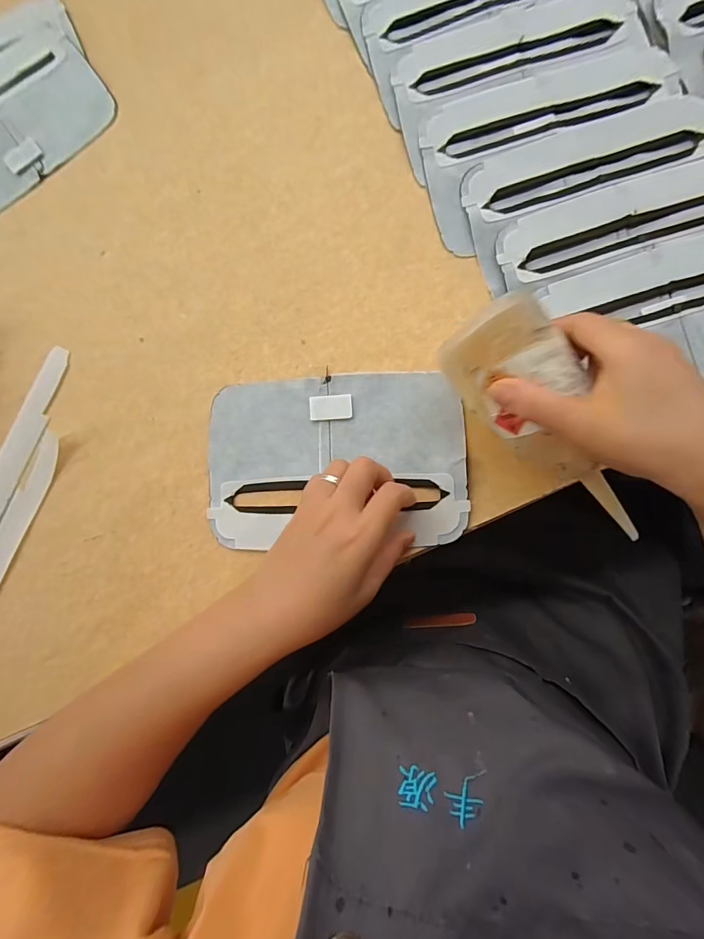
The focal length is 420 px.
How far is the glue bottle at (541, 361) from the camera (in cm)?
25.1
